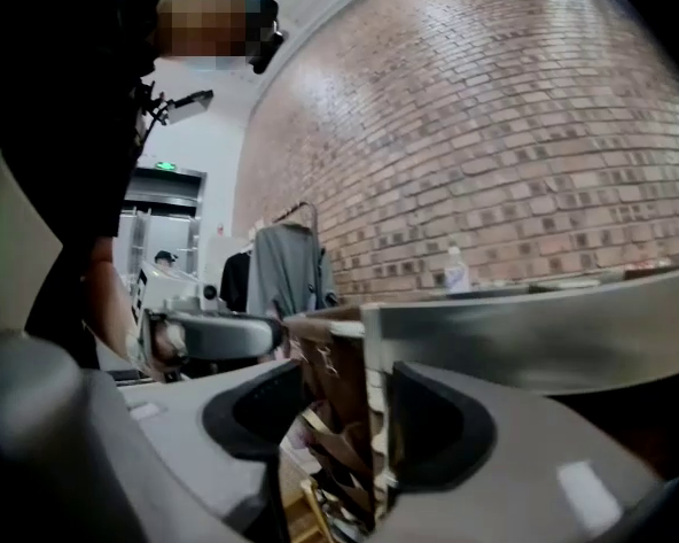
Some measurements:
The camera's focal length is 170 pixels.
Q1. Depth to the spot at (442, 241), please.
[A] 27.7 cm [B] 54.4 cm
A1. [B]

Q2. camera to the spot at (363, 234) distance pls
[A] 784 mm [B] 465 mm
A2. [A]

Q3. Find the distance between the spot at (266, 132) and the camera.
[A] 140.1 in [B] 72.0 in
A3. [B]

